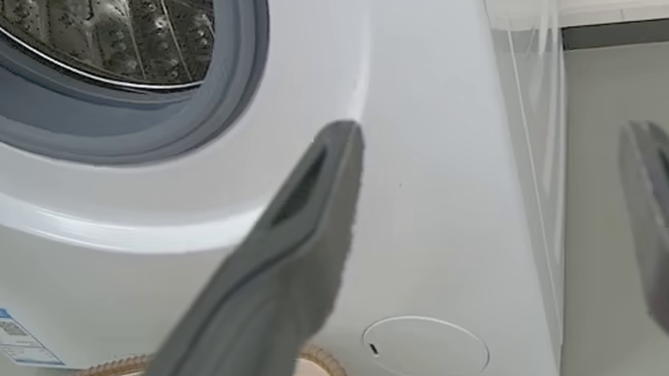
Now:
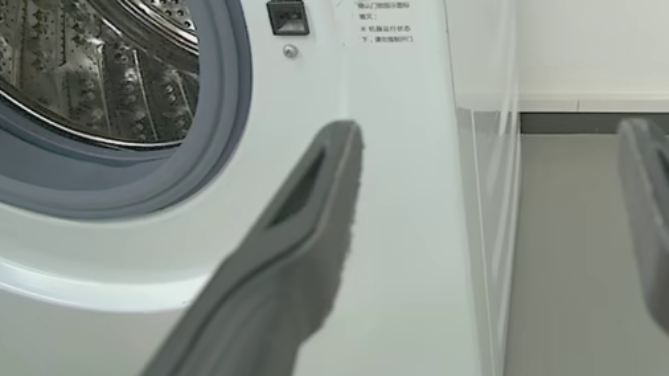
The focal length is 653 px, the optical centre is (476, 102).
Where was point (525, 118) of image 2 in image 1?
[567, 33]
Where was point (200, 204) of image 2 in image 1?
[233, 138]
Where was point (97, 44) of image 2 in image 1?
out of view
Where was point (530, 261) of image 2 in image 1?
[583, 177]
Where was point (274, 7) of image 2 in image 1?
out of view
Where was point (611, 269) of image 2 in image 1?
hidden
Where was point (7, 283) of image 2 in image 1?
[59, 235]
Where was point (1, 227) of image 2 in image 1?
[45, 180]
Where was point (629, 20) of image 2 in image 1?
out of view
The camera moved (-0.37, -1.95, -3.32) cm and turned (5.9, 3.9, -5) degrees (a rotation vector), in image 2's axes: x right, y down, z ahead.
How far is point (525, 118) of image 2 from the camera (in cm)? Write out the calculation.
In image 1: (567, 33)
Lens distortion: small
Corrected for the turn = (567, 33) rotated by (-5.9, -3.9, 5) degrees = (524, 107)
Parallax in y = 107 - 118 = -11 px
Pixels from centre = 107 - 102 = 5 px
Depth = (focal length * move down - pixels from centre * move ahead) / parallax = (653 * (-1.95) - 5 * (-3.32)) / (-11) = (-1273.35 - (-16.6)) / (-11) = -1256.75 / (-11) = 114.2 cm
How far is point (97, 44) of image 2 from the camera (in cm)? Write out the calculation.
In image 1: out of view, so can't triangulate
Depth by eye ≈ 76.0 cm
